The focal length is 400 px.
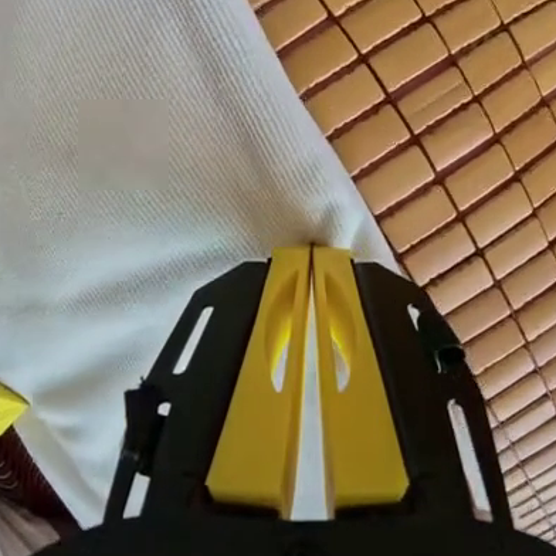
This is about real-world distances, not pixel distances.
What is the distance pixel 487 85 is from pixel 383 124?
0.061 meters

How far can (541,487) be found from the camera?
0.255 meters

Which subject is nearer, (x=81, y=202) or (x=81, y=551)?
(x=81, y=551)

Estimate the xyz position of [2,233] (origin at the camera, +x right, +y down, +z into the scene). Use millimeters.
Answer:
(-155, -22, 195)

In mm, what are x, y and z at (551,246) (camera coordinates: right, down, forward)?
(159, -16, 199)

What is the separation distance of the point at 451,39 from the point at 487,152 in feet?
0.205

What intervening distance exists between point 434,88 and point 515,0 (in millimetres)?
73

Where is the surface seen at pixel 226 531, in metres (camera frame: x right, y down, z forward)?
(-0.008, 0.036, 0.051)

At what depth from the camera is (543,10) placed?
0.514ft

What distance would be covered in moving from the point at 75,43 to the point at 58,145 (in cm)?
4.9

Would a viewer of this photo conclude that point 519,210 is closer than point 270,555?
No

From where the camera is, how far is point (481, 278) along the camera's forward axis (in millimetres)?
209

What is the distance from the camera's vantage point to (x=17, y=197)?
186 mm

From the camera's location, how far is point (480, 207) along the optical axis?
19.6cm

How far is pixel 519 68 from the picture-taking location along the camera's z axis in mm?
170

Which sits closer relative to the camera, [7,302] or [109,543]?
[109,543]

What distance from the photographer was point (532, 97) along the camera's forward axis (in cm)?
17.4

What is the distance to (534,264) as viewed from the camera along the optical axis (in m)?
0.204

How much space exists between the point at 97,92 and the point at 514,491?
37.7cm

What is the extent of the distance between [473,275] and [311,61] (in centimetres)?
14.5

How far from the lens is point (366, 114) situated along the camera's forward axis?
0.186 m
